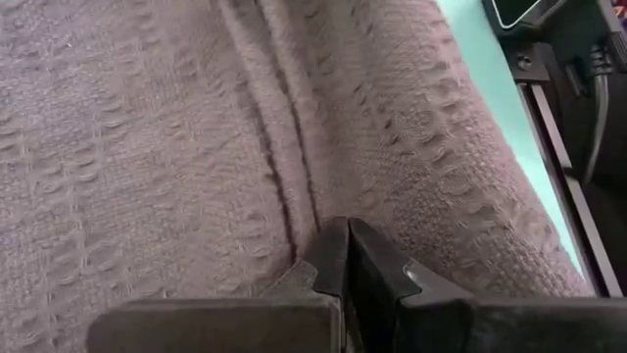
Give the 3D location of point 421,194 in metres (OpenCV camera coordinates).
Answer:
(0.033, 0.005, 0.100)

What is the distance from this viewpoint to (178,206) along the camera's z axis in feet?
0.374

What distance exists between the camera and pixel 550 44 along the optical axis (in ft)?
0.466

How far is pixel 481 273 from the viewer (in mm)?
90

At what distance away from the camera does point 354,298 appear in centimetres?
9.1

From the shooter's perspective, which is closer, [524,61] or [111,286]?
[111,286]

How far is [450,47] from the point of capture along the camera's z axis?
0.342ft

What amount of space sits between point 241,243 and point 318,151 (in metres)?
0.044

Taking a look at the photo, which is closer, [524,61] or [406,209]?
[406,209]

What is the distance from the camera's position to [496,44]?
14.7 cm

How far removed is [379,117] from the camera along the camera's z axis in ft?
0.361

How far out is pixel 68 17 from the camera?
0.425ft

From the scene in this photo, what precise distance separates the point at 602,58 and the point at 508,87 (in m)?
0.032

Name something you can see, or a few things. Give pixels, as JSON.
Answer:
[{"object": "black frame rail", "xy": [564, 186]}]

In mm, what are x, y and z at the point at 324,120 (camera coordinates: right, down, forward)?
(3, -23, 123)

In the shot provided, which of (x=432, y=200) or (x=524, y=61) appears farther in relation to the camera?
(x=524, y=61)

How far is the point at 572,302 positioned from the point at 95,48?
16.5cm

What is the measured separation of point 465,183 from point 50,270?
13.4cm
